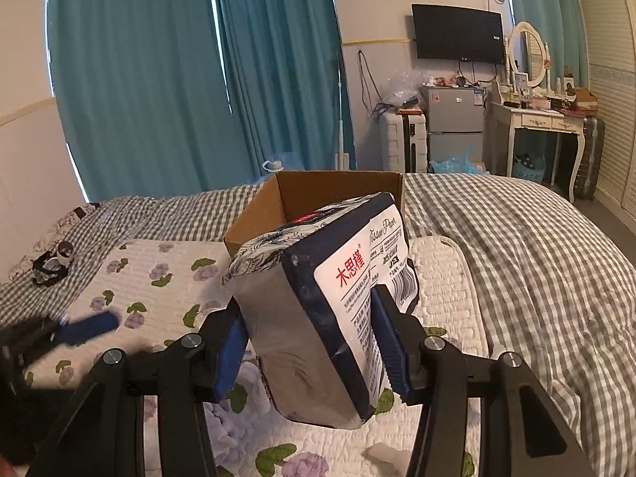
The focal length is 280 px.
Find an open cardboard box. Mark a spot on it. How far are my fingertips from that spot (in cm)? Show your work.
Where the fingertips would meet: at (314, 293), depth ≈ 12.9 cm
Open cardboard box: at (336, 189), depth ≈ 46.4 cm
Ahead = object depth − fingertip depth = 46.4 − 12.9 = 33.5 cm
Right of the fingertips ≈ 3.9 cm
Down from the fingertips ≈ -8.2 cm
Straight-line distance = √(ahead² + right² + down²) = √(33.5² + 3.9² + (-8.2)²) = 34.7 cm
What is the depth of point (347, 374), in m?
0.088
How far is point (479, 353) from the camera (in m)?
0.260
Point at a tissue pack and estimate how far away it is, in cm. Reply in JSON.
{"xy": [327, 320], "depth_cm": 8.5}
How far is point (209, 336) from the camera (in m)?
0.077
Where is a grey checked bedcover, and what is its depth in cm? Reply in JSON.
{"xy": [538, 275], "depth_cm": 30.2}
